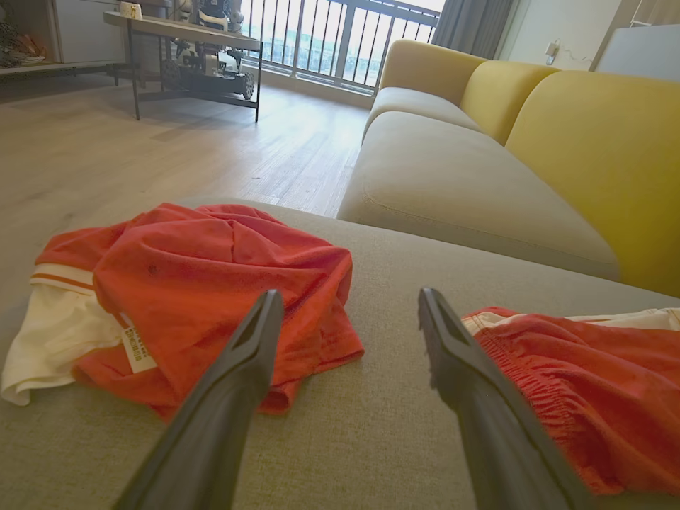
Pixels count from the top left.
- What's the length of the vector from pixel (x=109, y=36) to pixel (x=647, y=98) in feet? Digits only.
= 9.2
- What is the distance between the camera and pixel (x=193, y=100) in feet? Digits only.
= 8.0
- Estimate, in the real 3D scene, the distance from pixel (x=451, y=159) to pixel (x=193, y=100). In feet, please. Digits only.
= 7.0
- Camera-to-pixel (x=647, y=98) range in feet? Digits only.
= 2.6
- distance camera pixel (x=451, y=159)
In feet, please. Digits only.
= 3.2
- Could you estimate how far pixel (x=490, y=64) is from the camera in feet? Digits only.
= 7.2
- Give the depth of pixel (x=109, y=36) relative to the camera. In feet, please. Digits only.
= 7.3
